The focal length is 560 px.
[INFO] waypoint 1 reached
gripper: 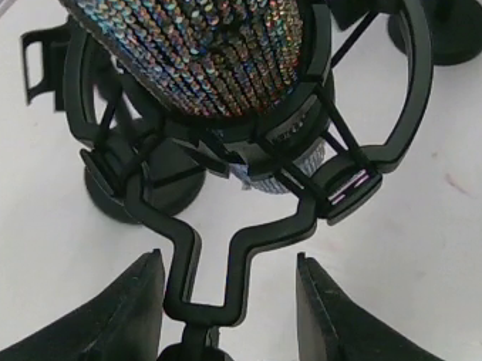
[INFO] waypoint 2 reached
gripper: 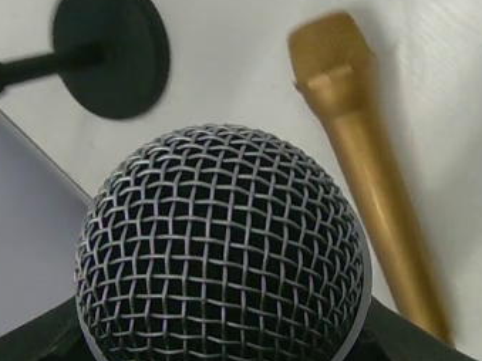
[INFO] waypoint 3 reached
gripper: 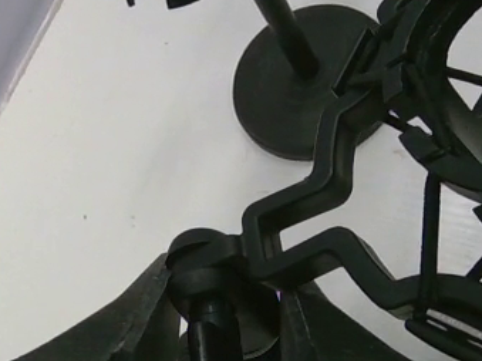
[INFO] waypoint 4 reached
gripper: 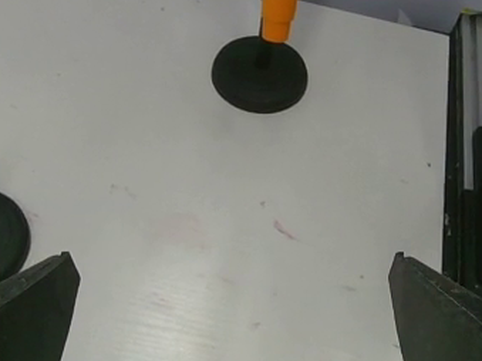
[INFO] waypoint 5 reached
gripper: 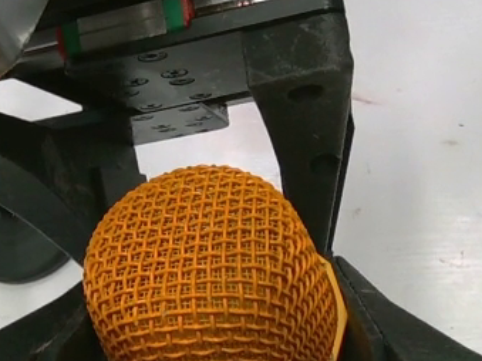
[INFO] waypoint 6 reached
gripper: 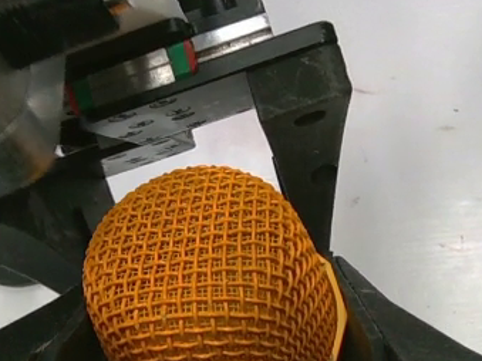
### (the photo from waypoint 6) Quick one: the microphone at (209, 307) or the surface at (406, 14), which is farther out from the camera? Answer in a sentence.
It's the surface at (406, 14).

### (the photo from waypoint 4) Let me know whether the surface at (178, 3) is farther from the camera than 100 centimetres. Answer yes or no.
no

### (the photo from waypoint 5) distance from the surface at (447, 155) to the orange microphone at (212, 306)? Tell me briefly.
Around 37.8 centimetres, point to point.

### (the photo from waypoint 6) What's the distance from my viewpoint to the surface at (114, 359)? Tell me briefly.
Approximately 10.3 centimetres.

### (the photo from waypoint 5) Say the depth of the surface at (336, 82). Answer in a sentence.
I'd estimate 11.5 centimetres.

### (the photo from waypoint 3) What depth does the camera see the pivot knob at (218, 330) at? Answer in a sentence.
I'd say 11.8 centimetres.

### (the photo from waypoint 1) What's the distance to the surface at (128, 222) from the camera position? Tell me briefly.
About 50.9 centimetres from the camera.

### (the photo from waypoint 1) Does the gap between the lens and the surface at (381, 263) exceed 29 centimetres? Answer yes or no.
yes

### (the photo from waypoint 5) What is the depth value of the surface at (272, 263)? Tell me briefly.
Close to 10.3 centimetres.

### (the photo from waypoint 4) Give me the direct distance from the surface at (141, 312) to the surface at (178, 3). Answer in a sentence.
They're about 40.7 centimetres apart.

